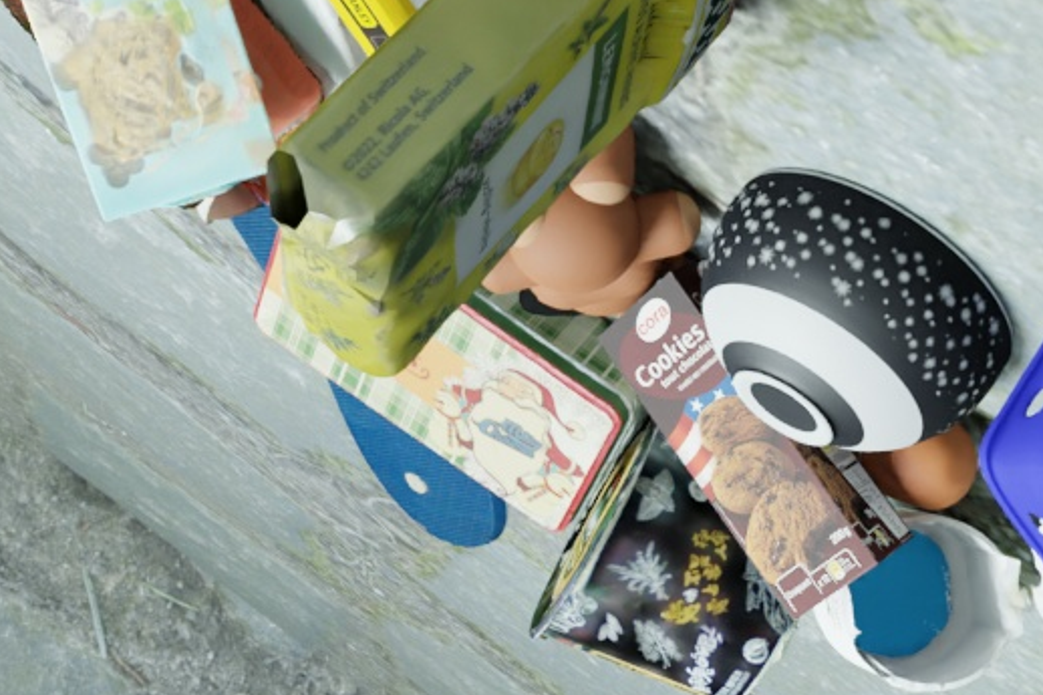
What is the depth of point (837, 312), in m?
0.659
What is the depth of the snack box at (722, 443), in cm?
75.7
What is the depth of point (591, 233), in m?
0.732
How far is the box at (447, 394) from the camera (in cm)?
94.0
